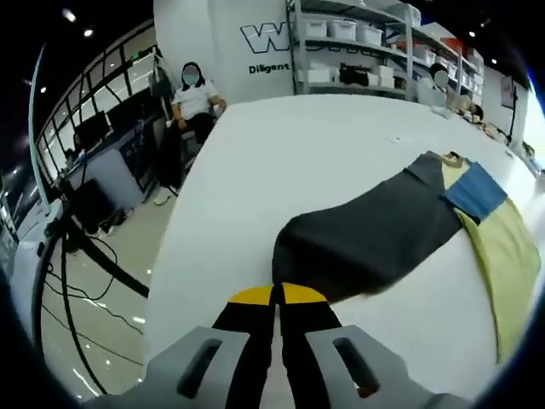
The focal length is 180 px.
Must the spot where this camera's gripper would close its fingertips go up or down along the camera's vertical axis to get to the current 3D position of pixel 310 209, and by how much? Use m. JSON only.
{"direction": "up", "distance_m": 0.045}

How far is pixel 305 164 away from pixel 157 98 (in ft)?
7.316

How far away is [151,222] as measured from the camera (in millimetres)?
1317

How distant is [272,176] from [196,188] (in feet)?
0.433

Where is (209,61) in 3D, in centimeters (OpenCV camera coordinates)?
(-78.4, -164.7, 150.1)

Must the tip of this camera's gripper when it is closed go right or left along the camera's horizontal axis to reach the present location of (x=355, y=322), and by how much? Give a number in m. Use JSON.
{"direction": "right", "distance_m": 0.070}

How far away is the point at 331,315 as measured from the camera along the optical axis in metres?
0.069

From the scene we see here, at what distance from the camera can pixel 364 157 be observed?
0.984 feet

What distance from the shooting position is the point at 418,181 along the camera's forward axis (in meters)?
0.232

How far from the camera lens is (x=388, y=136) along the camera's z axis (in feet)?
1.195

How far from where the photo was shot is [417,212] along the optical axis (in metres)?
0.188

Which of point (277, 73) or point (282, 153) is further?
point (277, 73)

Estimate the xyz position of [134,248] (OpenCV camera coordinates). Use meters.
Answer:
(-1.184, 0.364, 1.125)

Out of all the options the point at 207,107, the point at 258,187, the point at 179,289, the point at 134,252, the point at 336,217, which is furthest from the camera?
the point at 207,107

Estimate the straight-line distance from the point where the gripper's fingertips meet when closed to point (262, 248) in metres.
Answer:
0.067

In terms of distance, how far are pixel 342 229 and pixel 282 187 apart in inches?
4.35

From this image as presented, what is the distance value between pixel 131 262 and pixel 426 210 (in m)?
1.652

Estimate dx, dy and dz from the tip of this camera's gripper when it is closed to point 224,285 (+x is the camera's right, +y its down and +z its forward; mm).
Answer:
(-50, 29, 38)

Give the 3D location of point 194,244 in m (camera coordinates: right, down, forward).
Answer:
(-0.101, 0.049, 0.203)

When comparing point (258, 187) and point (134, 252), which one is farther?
point (134, 252)

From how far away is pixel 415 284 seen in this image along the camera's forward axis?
0.129 meters

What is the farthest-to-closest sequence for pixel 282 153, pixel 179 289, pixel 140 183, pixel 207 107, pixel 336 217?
pixel 207 107 > pixel 140 183 > pixel 282 153 > pixel 336 217 > pixel 179 289

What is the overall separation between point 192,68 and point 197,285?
2116 mm

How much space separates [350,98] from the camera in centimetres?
71.2

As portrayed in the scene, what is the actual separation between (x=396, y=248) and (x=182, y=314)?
231mm

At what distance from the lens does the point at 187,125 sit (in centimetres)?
147.5
